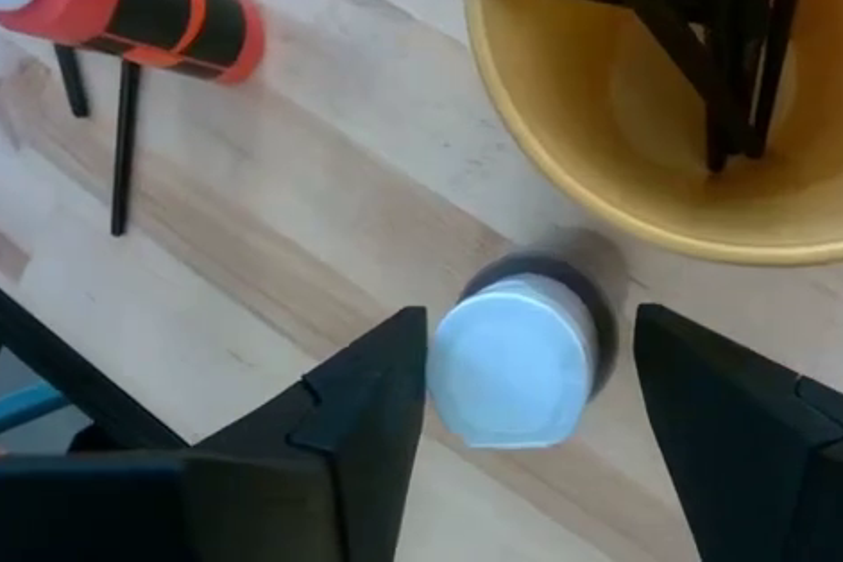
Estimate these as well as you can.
the thin brush handle near 765,108 left-right relation to gripper:
Right
gripper advance to level with the thin brush handle near 765,108:
4.8 cm
the thin brush handle near 765,108 vert. offset from the gripper axis, wrist cam:
3.5 cm up
